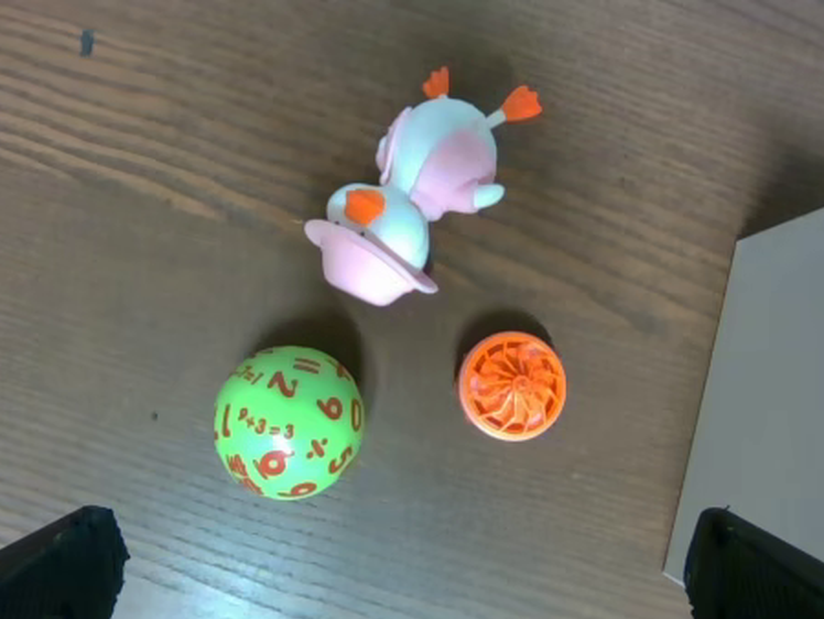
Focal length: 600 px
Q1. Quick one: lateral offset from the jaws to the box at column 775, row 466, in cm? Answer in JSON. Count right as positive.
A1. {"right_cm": 16.1}

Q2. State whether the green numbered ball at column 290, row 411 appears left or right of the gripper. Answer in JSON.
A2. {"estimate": "left"}

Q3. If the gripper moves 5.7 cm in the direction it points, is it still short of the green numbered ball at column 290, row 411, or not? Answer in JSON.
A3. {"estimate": true}

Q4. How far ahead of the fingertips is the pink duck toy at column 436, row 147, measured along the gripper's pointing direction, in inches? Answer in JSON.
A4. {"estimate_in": 8.1}

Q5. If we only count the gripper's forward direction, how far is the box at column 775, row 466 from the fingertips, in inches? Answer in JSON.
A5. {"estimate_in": 5.0}

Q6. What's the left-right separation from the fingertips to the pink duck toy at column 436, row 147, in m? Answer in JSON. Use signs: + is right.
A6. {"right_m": 0.019}

